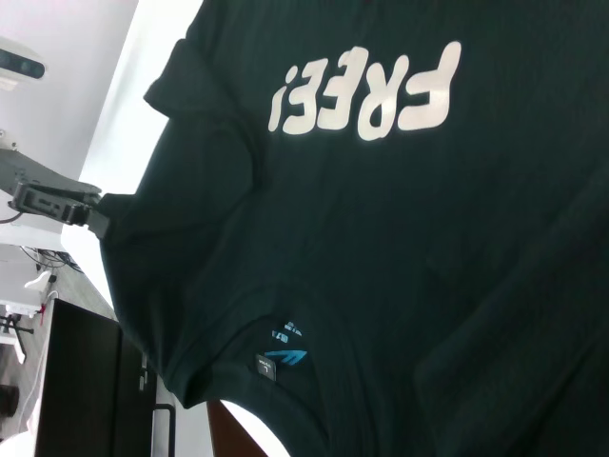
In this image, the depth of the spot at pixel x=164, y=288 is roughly 0.44 m.
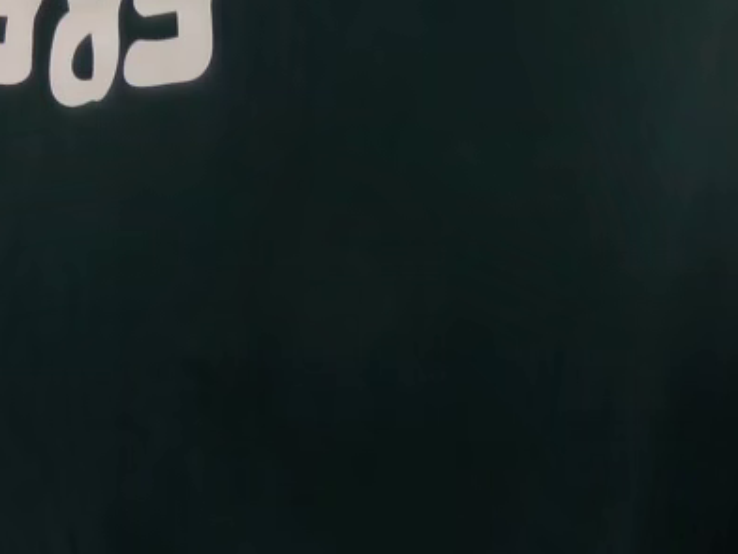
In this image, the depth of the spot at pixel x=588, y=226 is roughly 0.23 m.
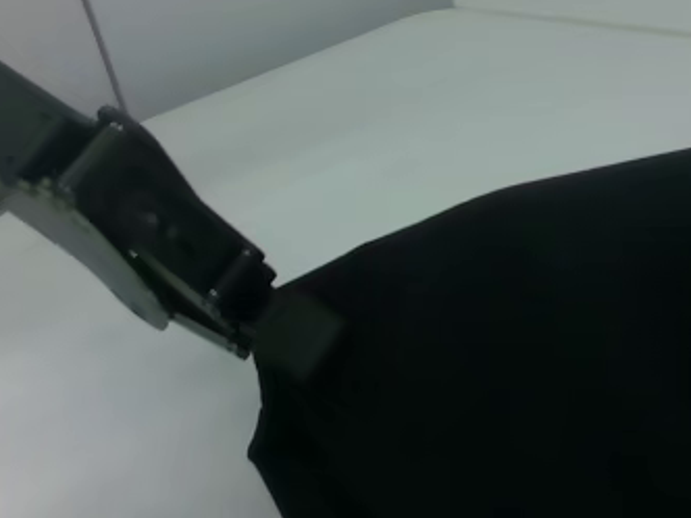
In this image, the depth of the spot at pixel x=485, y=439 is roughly 0.33 m.
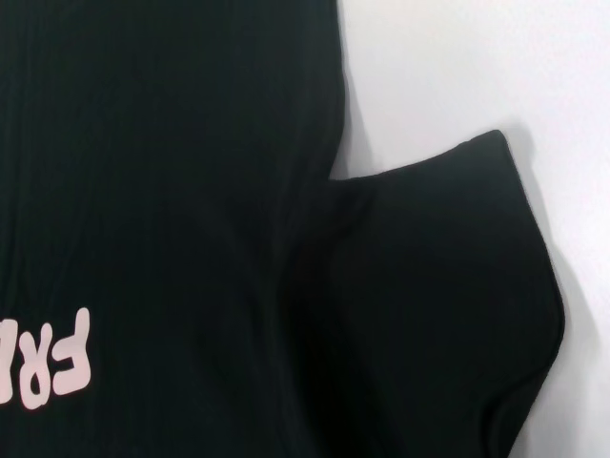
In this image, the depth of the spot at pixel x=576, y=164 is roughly 0.20 m.
